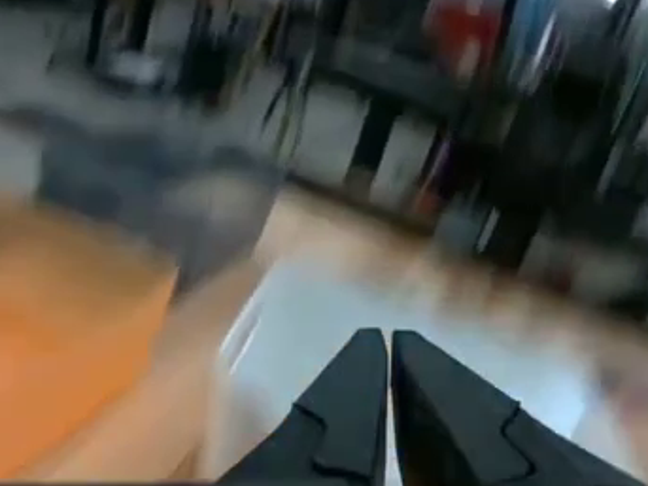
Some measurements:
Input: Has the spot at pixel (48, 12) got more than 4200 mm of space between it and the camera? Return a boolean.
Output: True
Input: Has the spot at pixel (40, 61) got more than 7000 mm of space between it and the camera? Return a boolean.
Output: False
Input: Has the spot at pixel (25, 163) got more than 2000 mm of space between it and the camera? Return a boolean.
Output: True
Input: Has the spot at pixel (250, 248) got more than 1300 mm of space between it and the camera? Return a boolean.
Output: False
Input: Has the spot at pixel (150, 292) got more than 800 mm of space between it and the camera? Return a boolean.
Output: False
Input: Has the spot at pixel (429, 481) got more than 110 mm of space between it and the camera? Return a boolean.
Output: False
